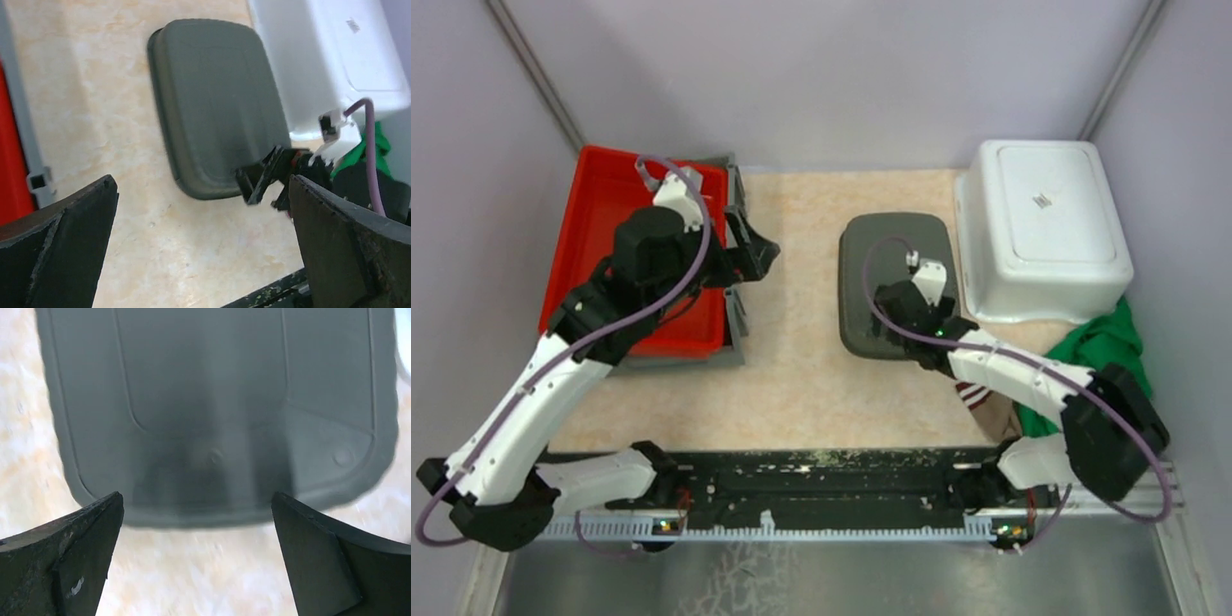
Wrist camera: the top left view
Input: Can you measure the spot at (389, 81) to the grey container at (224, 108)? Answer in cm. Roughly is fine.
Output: 38 cm
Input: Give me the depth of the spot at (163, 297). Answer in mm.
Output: 464 mm
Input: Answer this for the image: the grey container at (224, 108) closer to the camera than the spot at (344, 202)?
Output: No
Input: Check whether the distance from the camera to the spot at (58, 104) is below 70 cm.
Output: Yes
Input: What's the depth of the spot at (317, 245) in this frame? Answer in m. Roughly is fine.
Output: 0.11 m
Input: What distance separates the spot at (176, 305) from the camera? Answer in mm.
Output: 471 mm
